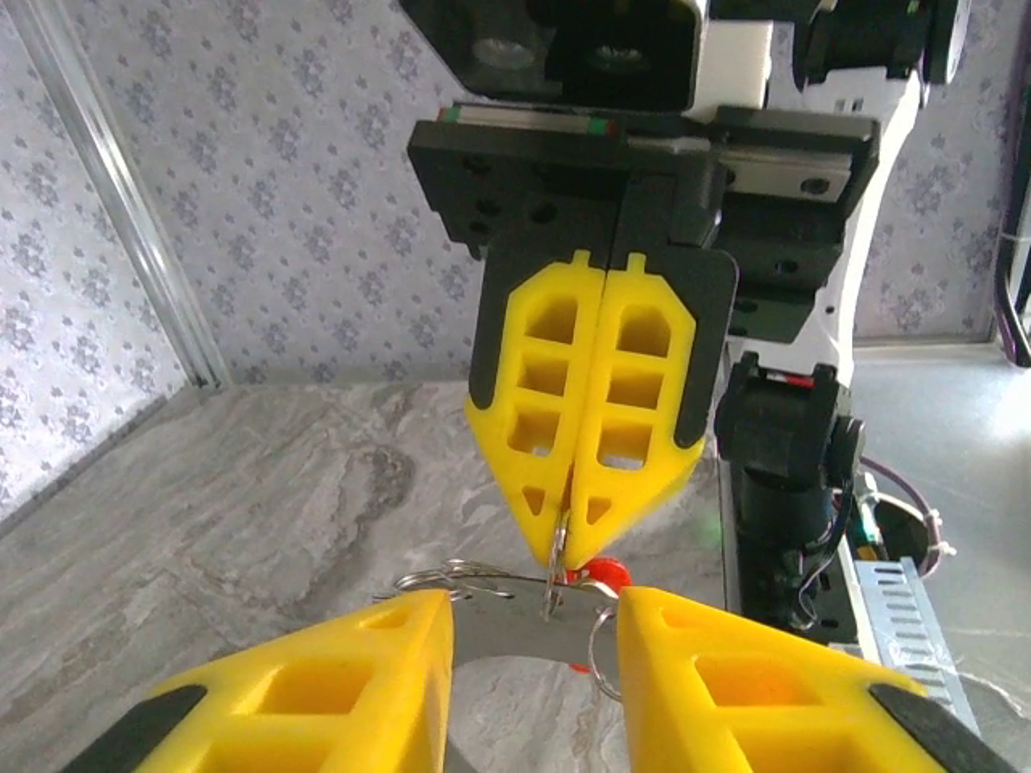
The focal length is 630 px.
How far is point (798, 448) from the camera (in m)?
0.387
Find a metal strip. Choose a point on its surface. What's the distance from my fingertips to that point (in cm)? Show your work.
Where the fingertips would meet: pixel (532, 625), depth ≈ 9.3 cm
Metal strip: pixel (44, 28), depth ≈ 71.3 cm
Forward = object depth − fingertip depth = 71.3 − 9.3 = 62.0 cm
Right of the fingertips ≈ -54.6 cm
Down from the fingertips ≈ -44.4 cm
Total distance = √(forward² + right² + down²) = √(62.0² + (-54.6)² + (-44.4)²) = 93.8 cm
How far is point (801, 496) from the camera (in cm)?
42.4
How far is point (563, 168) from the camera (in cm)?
13.5
